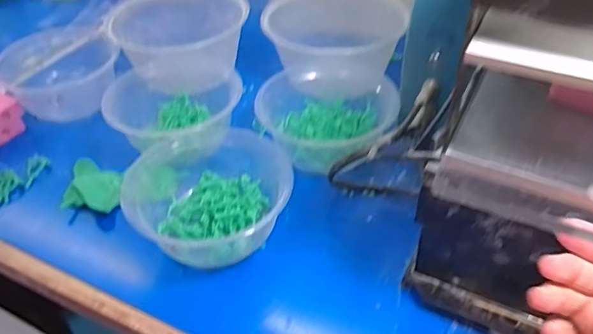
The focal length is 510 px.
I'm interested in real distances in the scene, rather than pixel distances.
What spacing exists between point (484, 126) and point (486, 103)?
0.024 metres

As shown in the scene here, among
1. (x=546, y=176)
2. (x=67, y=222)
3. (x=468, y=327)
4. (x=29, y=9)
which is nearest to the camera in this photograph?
(x=546, y=176)

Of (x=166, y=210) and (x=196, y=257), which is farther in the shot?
(x=166, y=210)

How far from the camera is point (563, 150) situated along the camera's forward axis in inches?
11.17

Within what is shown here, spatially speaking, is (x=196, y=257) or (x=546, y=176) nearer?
(x=546, y=176)

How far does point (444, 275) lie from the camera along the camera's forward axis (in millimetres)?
378

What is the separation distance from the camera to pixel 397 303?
0.390 meters

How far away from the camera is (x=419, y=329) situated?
373 mm

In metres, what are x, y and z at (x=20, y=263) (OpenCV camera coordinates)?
(-0.236, 0.083, 0.438)

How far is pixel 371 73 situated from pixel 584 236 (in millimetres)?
321

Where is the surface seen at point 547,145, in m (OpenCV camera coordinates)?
(0.141, -0.012, 0.287)

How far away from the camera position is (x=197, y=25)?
0.683 metres

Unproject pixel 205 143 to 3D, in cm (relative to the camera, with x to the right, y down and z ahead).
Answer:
(-8.8, -2.3, 49.6)

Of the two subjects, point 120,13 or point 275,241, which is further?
point 120,13

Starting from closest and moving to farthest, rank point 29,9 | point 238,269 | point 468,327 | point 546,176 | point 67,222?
1. point 546,176
2. point 468,327
3. point 238,269
4. point 67,222
5. point 29,9

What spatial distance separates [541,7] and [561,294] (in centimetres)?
14.1

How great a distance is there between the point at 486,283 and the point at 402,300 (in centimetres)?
6.5

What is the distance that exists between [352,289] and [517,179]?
6.94 inches

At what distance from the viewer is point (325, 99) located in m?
0.543

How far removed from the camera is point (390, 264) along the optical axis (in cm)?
41.4

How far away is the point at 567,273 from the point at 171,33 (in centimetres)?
55.7

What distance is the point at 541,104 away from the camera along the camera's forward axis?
0.315 m

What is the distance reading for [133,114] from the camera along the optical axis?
0.545 metres
